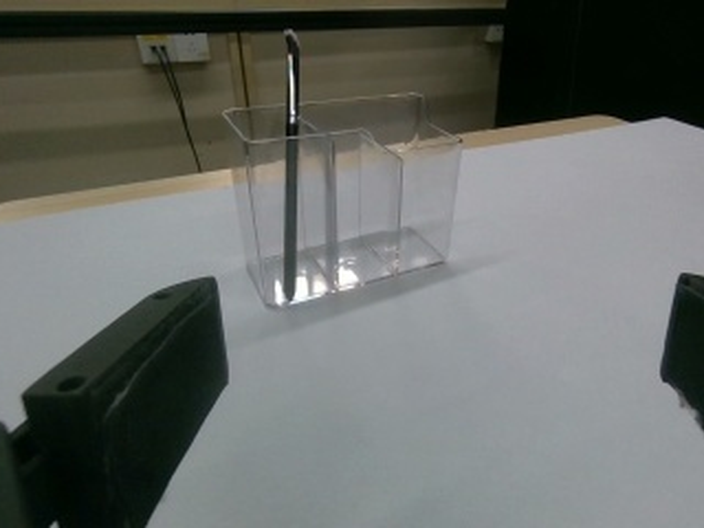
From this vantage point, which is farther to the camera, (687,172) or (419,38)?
(419,38)

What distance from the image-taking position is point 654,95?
117.9 centimetres

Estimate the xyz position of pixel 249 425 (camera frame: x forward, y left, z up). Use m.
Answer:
(0.217, 0.045, -0.072)

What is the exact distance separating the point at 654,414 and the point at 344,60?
5.095 feet

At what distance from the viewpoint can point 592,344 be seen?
0.836 feet

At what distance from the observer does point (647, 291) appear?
0.964 ft

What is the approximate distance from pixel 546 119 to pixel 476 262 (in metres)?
1.38

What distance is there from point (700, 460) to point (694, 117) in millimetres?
1217

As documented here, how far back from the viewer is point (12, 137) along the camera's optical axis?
126.7 cm

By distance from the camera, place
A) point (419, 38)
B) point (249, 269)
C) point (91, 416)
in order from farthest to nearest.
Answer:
1. point (419, 38)
2. point (249, 269)
3. point (91, 416)

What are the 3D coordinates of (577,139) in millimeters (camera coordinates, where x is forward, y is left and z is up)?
(547, -270, 149)

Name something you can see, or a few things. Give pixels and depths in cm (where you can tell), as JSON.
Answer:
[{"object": "clear three-compartment plastic organizer", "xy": [344, 199]}, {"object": "dark brush", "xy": [291, 155], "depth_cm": 23.9}]

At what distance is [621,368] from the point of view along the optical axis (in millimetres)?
238

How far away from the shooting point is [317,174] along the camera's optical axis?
25.0 centimetres

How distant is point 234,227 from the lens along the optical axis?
36.9cm

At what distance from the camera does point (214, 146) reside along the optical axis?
4.926ft

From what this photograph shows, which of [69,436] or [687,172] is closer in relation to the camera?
[69,436]

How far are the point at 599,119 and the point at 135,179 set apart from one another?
1247mm
